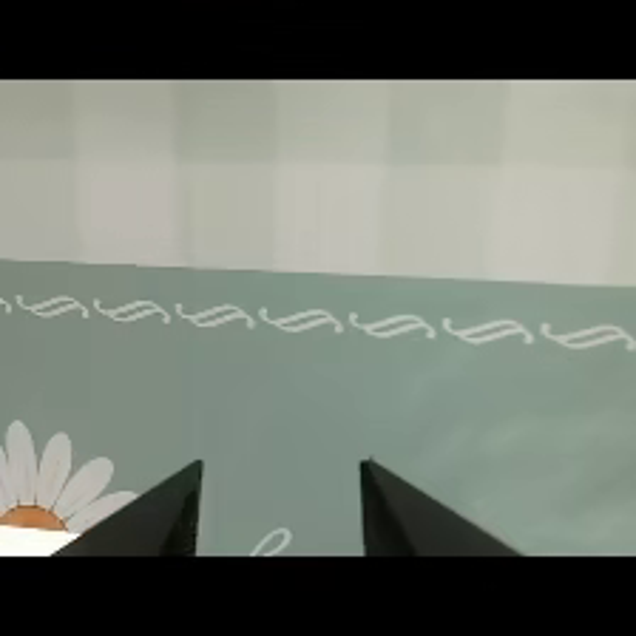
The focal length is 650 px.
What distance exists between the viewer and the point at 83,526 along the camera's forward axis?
0.318 meters

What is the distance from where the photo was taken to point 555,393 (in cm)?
26.4

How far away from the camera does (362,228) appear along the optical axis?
26.5 centimetres

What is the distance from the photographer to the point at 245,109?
0.261m

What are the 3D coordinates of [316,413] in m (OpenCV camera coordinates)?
(0.018, 0.026, 0.285)

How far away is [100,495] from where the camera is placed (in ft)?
1.029

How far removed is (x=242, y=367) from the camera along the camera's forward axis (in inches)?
11.30

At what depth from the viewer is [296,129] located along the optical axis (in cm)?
26.0

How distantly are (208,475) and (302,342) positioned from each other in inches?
3.06

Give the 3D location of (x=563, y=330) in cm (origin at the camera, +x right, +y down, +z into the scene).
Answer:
(11.4, -0.9, 25.8)

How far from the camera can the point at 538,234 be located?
0.253m

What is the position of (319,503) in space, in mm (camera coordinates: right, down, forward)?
(20, 68, 294)

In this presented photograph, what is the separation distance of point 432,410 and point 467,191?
0.295 ft

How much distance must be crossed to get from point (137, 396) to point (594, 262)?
20.0cm

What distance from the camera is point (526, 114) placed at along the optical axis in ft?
0.799

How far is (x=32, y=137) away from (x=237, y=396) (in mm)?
142

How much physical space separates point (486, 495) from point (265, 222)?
0.488ft

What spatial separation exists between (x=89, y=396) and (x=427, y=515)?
7.73 inches
